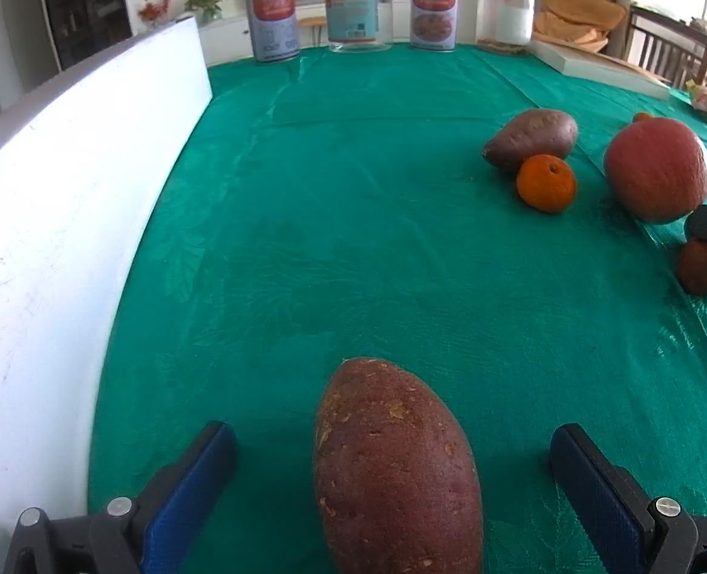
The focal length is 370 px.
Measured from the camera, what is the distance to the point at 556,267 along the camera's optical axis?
0.15 meters

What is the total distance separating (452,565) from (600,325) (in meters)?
0.12

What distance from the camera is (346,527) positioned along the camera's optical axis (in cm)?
6.5

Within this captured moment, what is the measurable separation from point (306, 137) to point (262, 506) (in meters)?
0.23

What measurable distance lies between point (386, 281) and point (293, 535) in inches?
4.03

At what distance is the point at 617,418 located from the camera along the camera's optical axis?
0.10m

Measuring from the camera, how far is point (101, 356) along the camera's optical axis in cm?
13.7

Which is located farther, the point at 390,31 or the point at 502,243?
the point at 390,31

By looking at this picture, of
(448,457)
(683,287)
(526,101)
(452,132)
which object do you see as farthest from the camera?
(526,101)

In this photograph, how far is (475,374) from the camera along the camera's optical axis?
0.399 ft

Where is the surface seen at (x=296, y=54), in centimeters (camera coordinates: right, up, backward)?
(-8.6, 31.9, -43.6)

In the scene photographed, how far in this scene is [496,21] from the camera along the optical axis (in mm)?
406

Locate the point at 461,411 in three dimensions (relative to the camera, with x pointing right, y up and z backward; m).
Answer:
(0.035, -0.040, -0.113)

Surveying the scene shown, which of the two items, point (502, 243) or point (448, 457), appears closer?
point (448, 457)

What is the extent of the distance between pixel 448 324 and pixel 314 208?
3.73 inches

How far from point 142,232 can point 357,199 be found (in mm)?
126

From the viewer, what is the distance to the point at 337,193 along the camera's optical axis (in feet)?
0.65

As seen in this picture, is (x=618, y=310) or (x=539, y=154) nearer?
(x=618, y=310)

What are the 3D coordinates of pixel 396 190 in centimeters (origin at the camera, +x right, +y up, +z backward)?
(2.2, 5.2, -19.6)

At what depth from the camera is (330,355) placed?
5.20 inches

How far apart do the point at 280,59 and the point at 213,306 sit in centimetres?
41.7

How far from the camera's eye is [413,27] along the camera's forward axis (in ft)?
1.36

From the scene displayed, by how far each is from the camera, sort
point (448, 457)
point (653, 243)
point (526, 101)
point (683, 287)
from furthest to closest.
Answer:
point (526, 101) → point (653, 243) → point (683, 287) → point (448, 457)
